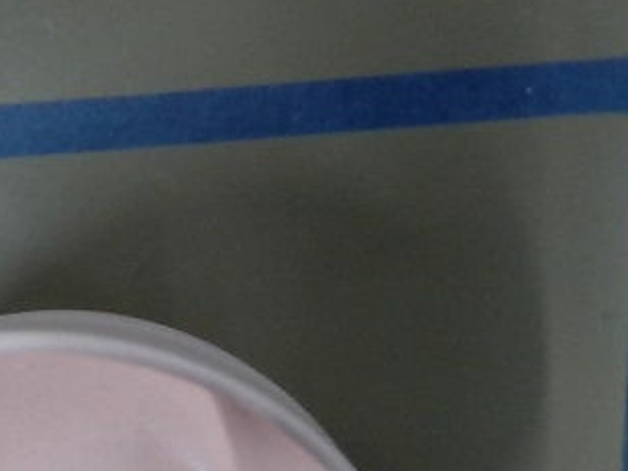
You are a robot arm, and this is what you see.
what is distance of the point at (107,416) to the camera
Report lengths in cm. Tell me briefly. Its depth is about 19.4 centimeters.
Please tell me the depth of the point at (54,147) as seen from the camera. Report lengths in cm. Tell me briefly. About 18.4 centimeters.
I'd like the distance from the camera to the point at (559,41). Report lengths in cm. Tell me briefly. That's 18.8 centimeters.
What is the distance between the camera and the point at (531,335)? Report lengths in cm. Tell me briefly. About 20.2 centimeters.
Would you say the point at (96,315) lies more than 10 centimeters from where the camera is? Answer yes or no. Yes.
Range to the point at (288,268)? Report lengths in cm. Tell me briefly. The point at (288,268) sits about 19.3 centimeters away.
